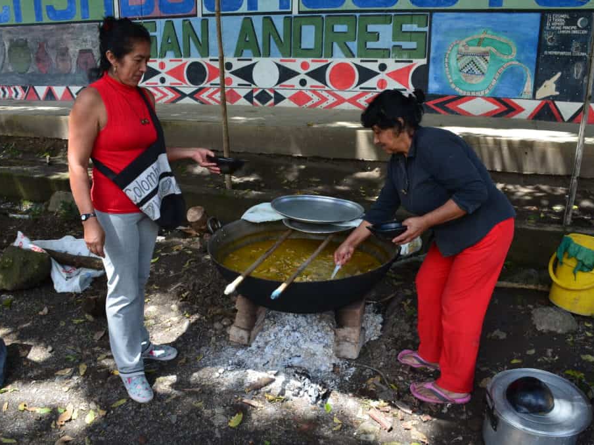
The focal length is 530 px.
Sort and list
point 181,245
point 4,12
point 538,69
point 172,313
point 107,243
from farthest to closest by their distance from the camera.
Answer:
point 4,12 → point 538,69 → point 181,245 → point 172,313 → point 107,243

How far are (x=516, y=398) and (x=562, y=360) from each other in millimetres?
1203

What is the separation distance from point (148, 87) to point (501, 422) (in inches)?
312

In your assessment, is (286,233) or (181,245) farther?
(181,245)

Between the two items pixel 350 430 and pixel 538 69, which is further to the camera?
pixel 538 69

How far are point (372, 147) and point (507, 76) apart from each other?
8.05 ft

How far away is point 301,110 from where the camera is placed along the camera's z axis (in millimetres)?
7645

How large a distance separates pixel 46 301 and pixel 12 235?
1.56m

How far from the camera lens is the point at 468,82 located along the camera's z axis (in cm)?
704

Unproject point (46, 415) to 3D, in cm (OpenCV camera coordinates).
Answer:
(-147, 113, 308)

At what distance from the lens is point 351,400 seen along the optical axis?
3193 millimetres

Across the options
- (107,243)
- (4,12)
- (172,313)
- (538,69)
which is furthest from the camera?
(4,12)

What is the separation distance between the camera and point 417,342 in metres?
3.73

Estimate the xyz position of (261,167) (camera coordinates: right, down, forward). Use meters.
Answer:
(-0.41, -0.64, 6.15)

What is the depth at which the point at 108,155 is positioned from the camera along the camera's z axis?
2687 mm

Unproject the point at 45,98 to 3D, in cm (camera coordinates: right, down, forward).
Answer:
(-472, -233, 991)

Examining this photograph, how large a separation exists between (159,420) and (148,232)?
1085 millimetres

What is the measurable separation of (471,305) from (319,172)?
3233mm

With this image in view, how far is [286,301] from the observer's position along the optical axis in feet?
10.3

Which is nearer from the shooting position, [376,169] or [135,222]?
[135,222]

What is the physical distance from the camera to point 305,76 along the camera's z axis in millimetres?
7906

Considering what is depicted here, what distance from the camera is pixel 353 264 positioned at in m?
3.68

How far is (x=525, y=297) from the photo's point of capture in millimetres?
4145
